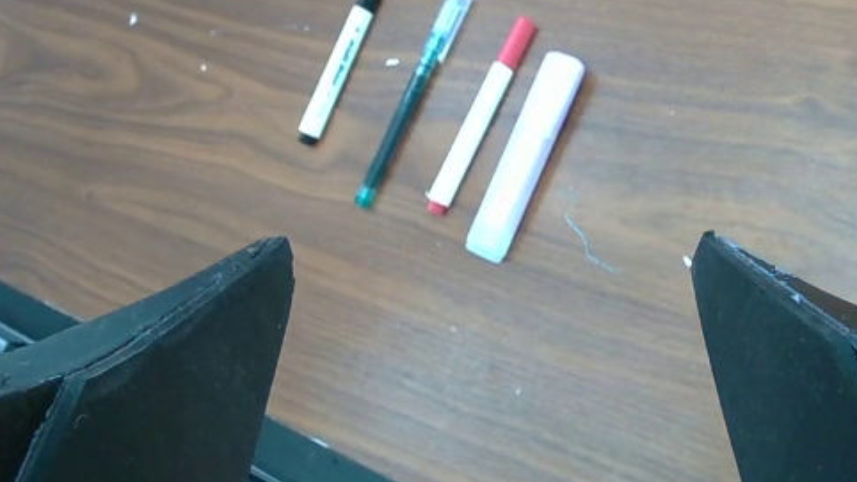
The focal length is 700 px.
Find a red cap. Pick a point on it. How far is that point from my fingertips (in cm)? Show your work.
Where the fingertips would meet: pixel (489, 253), depth ≈ 14.9 cm
Red cap: pixel (523, 29), depth ≈ 39.9 cm
Forward = object depth - fingertip depth = 39.9 - 14.9 = 25.0 cm
Right of the fingertips ≈ 1.7 cm
Down from the fingertips ≈ -9.7 cm
Distance = √(forward² + right² + down²) = √(25.0² + 1.7² + (-9.7)²) = 26.9 cm
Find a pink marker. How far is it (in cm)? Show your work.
Position in the image: (491, 91)
Opposite edges: (432, 213), (528, 20)
Span in the image = √((528 - 432)² + (213 - 20)²) = 216 px
True span ≈ 12.2 cm
Distance from the camera = focal length × true span / span in the image = 700 × 12.2 / 216 = 39.5 cm
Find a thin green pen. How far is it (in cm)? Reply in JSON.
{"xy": [456, 6], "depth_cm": 42.1}
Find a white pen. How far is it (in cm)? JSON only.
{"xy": [333, 77], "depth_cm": 44.0}
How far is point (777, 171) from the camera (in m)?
0.34
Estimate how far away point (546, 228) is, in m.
0.38
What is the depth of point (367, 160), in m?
0.43
